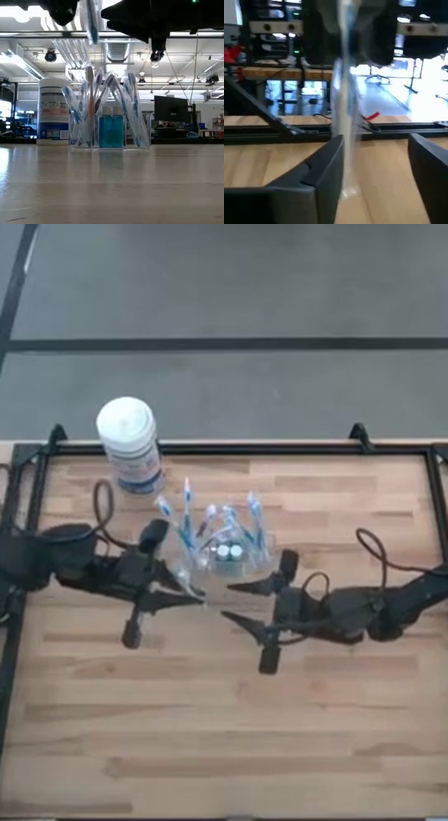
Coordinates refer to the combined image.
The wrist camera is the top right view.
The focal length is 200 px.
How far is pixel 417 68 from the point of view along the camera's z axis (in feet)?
14.605

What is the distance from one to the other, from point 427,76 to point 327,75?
3871 millimetres

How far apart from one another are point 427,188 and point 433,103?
12.673 feet

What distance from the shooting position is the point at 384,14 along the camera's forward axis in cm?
15.3

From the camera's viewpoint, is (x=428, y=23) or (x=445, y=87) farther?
(x=445, y=87)

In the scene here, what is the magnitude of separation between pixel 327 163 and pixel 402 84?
15.689ft

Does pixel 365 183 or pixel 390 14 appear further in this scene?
pixel 365 183

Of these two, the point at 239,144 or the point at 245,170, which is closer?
the point at 245,170

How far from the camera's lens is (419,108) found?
3.231 metres

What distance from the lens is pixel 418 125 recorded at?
0.619 meters

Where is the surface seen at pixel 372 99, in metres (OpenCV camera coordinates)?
(0.650, -0.226, 3.544)

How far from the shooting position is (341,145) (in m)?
0.091

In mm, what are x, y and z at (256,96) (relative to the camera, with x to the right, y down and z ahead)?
(-575, -116, 1556)

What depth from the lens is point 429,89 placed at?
426.1 centimetres

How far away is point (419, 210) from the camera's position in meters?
0.333

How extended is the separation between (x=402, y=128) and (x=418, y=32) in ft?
1.576

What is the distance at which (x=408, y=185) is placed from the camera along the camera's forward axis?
39.1 cm

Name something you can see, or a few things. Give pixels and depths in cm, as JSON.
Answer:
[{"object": "held toothbrush", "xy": [346, 106], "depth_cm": 14.5}]
